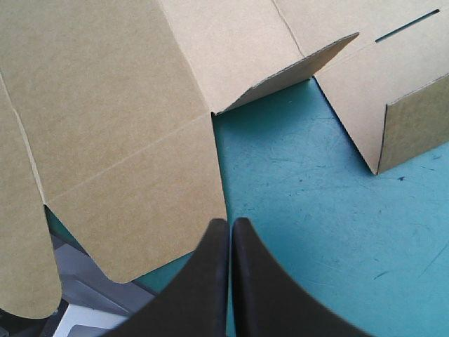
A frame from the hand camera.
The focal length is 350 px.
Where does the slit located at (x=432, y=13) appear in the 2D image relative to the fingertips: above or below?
Above.
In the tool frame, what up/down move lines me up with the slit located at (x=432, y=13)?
Up: 79 mm.
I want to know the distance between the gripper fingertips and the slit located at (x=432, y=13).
306 mm.
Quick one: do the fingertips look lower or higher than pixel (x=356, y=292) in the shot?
Higher.
